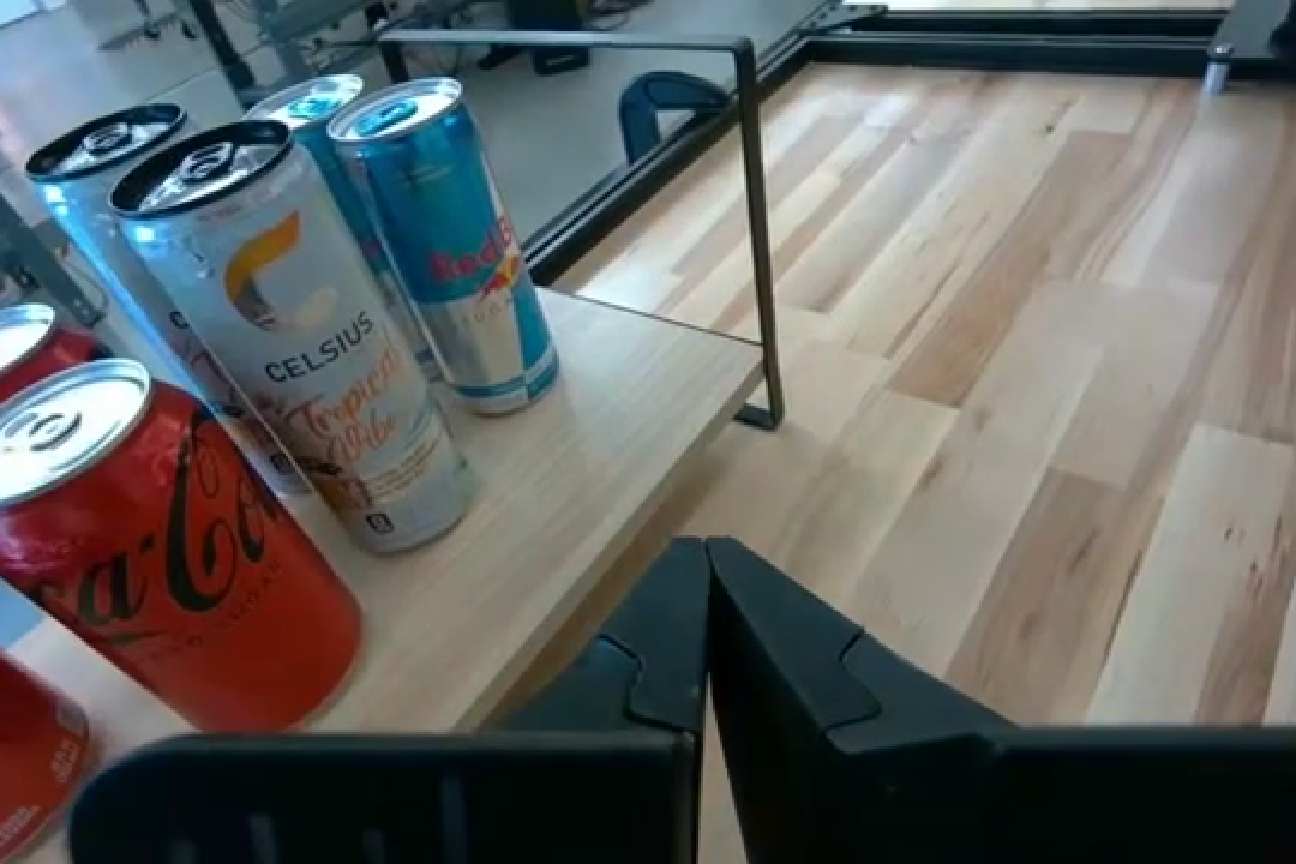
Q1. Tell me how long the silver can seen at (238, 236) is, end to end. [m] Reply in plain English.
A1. Approximately 0.159 metres.

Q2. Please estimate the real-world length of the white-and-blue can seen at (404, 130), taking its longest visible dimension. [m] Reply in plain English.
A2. around 0.137 metres

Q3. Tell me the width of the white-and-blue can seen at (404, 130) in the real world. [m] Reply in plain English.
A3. Just about 0.048 metres.

